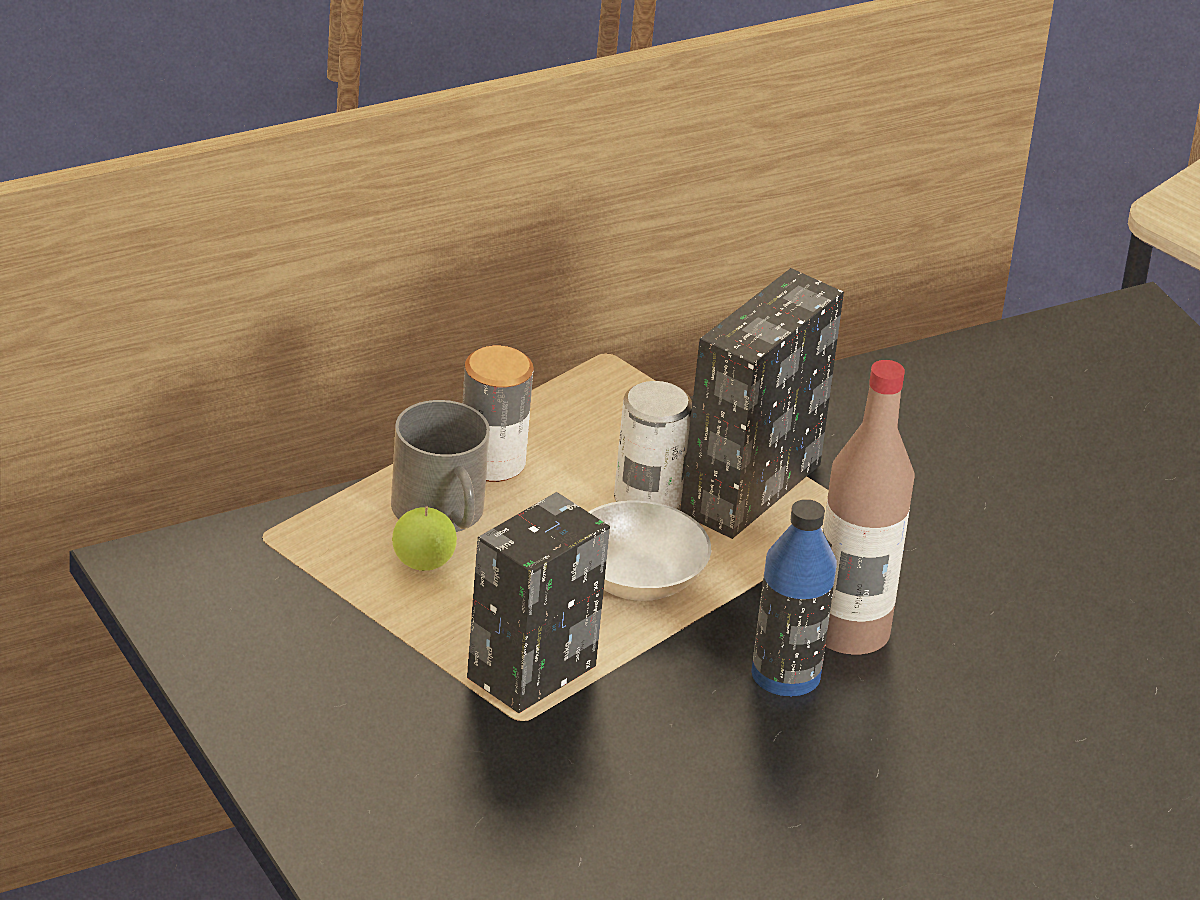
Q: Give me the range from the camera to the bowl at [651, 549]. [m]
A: 4.01 metres
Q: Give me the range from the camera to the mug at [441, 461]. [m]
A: 3.96 metres
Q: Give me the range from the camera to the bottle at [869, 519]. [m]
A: 3.82 metres
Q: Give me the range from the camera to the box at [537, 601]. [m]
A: 3.74 metres
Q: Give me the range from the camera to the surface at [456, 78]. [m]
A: 5.96 metres
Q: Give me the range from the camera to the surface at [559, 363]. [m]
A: 4.49 metres
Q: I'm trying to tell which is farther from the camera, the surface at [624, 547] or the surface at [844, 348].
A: The surface at [844, 348]
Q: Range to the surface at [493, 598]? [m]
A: 3.76 metres
